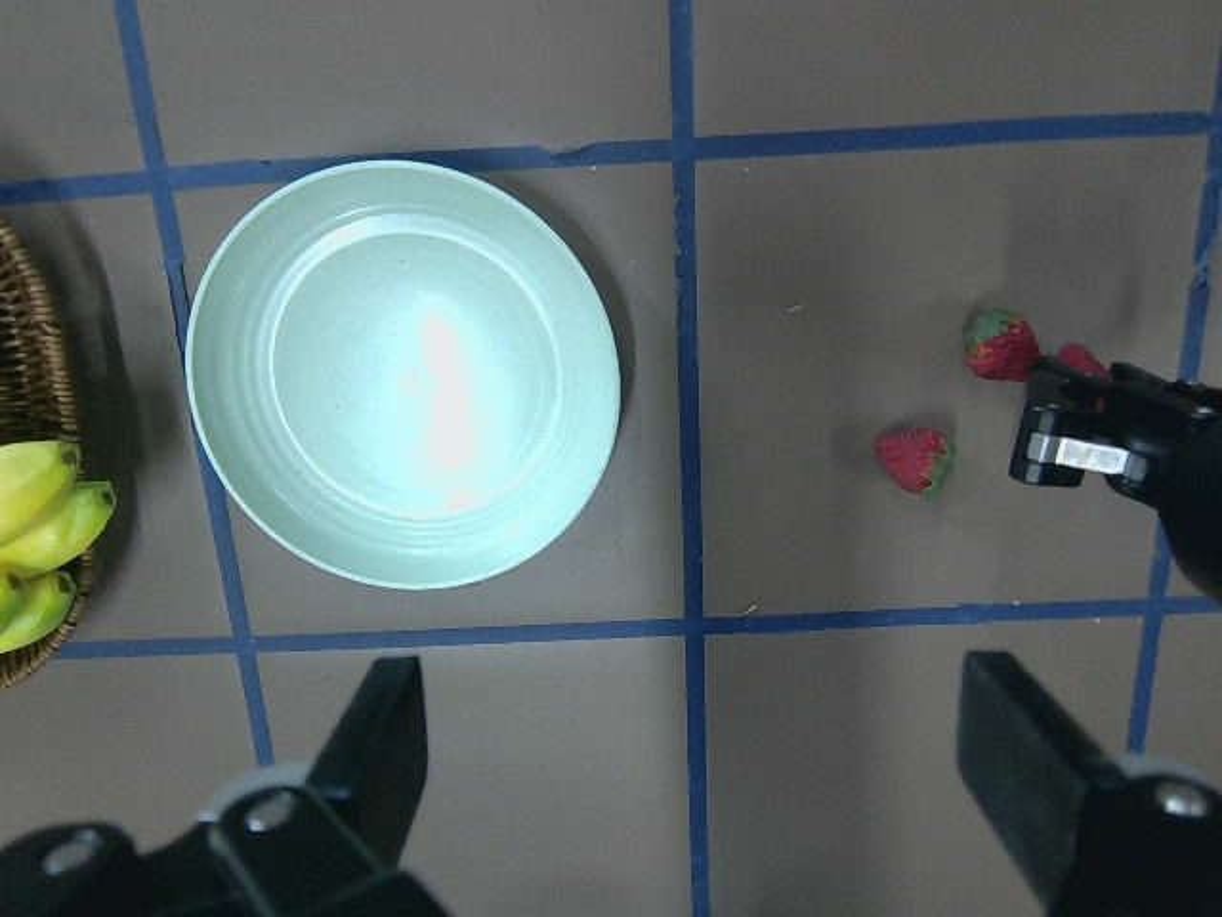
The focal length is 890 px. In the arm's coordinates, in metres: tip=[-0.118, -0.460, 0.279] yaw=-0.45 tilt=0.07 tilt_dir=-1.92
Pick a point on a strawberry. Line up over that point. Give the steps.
Strawberry: at (919, 457)
Spot straight below the gripper: (659, 379)
Gap right in the image ≈ 0.119 m
Gap up in the image ≈ -0.033 m
Image right, in the arm's axes = (cos(yaw), sin(yaw)) = (cos(-0.45), sin(-0.45)) = (0.900, -0.435)
Image up, in the arm's axes = (-sin(yaw), cos(yaw)) = (0.435, 0.900)
Move = gap right × image right + gap up × image up = 0.119 × (0.900, -0.435) + (-0.033) × (0.435, 0.900) = (0.093, -0.081) m
New position = tip + move = (-0.118, -0.460) + (0.093, -0.081) = (-0.025, -0.541) m
Length of the move = √(0.093² + (-0.081)²) = 0.123 m
Lined up already (within 0.02 m)? 0.123 ≥ 0.02, so no
